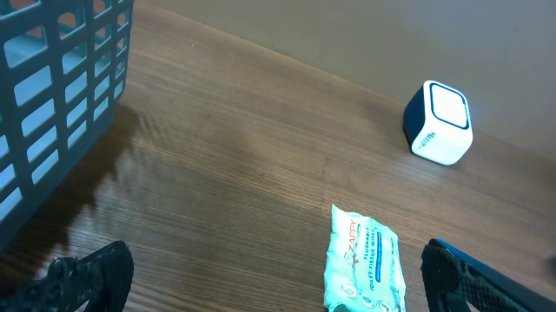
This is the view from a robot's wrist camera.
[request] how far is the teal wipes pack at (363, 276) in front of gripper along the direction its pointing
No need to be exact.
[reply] 10 cm
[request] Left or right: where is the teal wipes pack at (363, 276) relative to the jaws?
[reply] right
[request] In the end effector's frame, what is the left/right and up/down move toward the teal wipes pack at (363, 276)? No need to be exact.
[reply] 7 cm to the right, then 13 cm down
